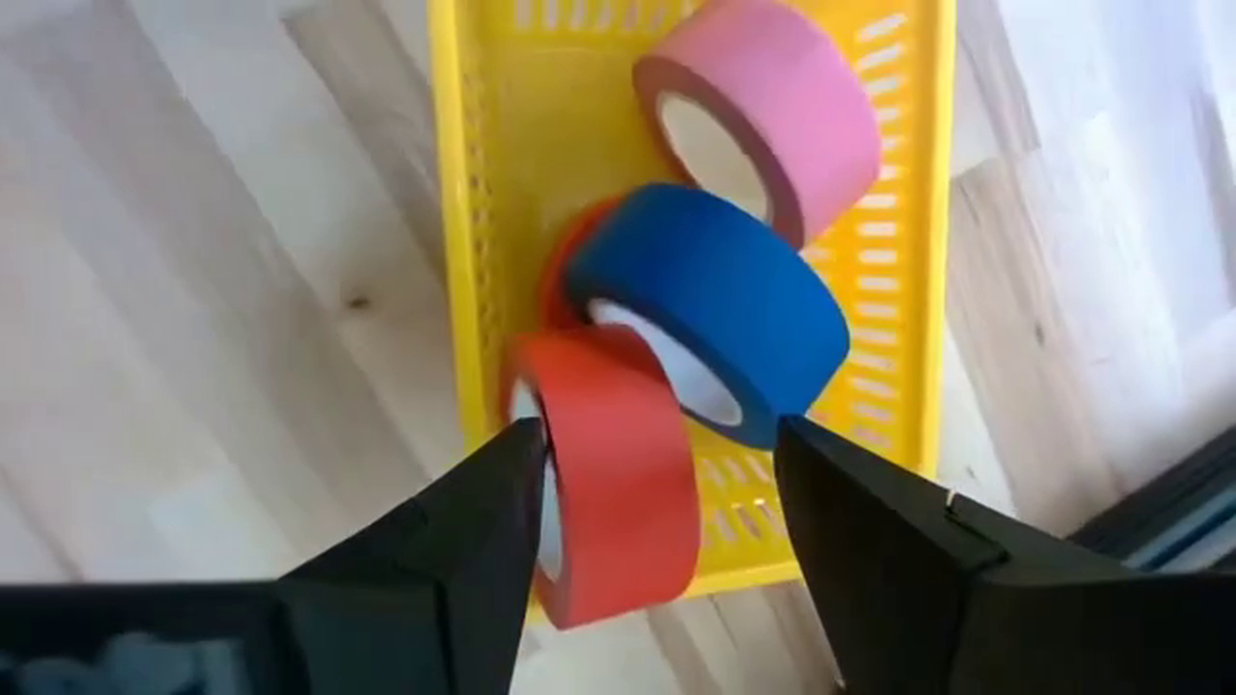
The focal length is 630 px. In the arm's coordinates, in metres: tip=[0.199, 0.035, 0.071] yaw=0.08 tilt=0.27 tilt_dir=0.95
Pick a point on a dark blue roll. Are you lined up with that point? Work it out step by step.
Dark blue roll: at (725, 290)
Spot straight below the gripper: (676, 452)
Offset right in the picture ≈ 0.009 m
Offset up in the picture ≈ 0.027 m
Picture right, in the arm's axes = (cos(yaw), sin(yaw)) = (cos(0.08), sin(0.08)) = (0.997, 0.080)
Picture up, in the arm's axes = (-sin(yaw), cos(yaw)) = (-0.080, 0.997)
Move = offset right × picture right + offset up × picture up = 0.009 × (0.997, 0.080) + 0.027 × (-0.080, 0.997) = (0.007, 0.028) m
New position = tip + move = (0.199, 0.035) + (0.007, 0.028) = (0.206, 0.063) m
Length of the move = √(0.007² + 0.028²) = 0.029 m
Lined up (within 0.02 m)? 0.029 ≥ 0.02, so no
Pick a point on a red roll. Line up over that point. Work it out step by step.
Red roll: at (609, 485)
Spot straight below the gripper: (676, 452)
Offset right in the picture ≈ -0.012 m
Offset up in the picture ≈ -0.005 m
Picture right, in the arm's axes = (cos(yaw), sin(yaw)) = (cos(0.08), sin(0.08)) = (0.997, 0.080)
Picture up, in the arm's axes = (-sin(yaw), cos(yaw)) = (-0.080, 0.997)
Move = offset right × picture right + offset up × picture up = -0.012 × (0.997, 0.080) + (-0.005) × (-0.080, 0.997) = (-0.012, -0.006) m
New position = tip + move = (0.199, 0.035) + (-0.012, -0.006) = (0.187, 0.029) m
Length of the move = √((-0.012)² + (-0.006)²) = 0.013 m
Lined up to begin with (within 0.02 m)? 0.013 < 0.02, so yes
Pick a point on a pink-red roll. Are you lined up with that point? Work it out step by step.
Pink-red roll: at (773, 105)
Spot straight below the gripper: (676, 452)
Offset right in the picture ≈ 0.023 m
Offset up in the picture ≈ 0.061 m
Picture right, in the arm's axes = (cos(yaw), sin(yaw)) = (cos(0.08), sin(0.08)) = (0.997, 0.080)
Picture up, in the arm's axes = (-sin(yaw), cos(yaw)) = (-0.080, 0.997)
Move = offset right × picture right + offset up × picture up = 0.023 × (0.997, 0.080) + 0.061 × (-0.080, 0.997) = (0.018, 0.063) m
New position = tip + move = (0.199, 0.035) + (0.018, 0.063) = (0.217, 0.098) m
Length of the move = √(0.018² + 0.063²) = 0.066 m
Lined up (within 0.02 m)? 0.066 ≥ 0.02, so no
